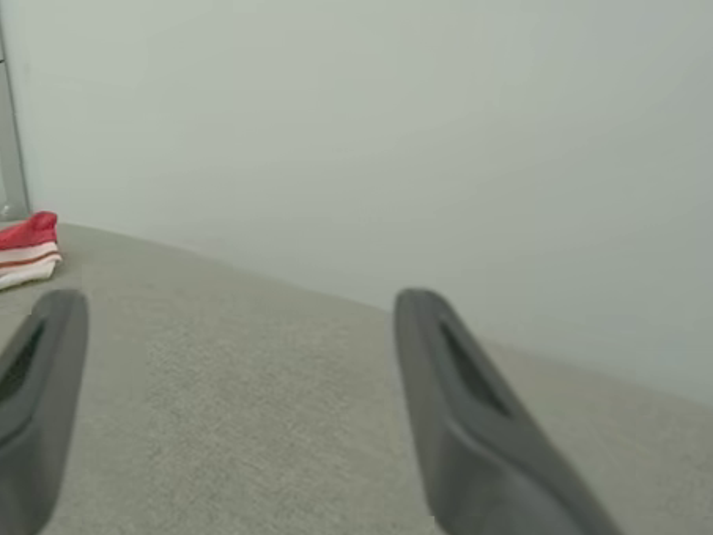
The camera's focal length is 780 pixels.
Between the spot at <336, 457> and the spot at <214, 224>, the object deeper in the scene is the spot at <214, 224>.
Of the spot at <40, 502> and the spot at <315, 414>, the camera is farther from the spot at <315, 414>.
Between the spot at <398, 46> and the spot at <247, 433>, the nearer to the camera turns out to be the spot at <247, 433>.
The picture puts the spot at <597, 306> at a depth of 63.2cm.
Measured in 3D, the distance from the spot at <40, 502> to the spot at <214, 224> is 75.1cm.
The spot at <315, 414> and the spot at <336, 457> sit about 3.5cm from each other.
